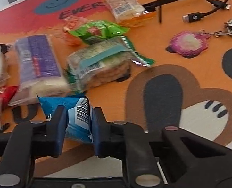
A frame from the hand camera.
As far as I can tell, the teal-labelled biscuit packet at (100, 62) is 0.229 meters from the camera.
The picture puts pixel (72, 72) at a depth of 0.241 meters.
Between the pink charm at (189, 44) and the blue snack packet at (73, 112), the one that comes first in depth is the blue snack packet.
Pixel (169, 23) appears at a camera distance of 0.294 meters.
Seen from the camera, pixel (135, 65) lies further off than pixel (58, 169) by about 0.071 meters.
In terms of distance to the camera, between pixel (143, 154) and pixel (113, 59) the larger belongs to pixel (113, 59).
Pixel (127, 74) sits 0.239 meters from the camera.
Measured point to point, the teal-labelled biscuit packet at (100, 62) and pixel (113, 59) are 0.013 meters apart.
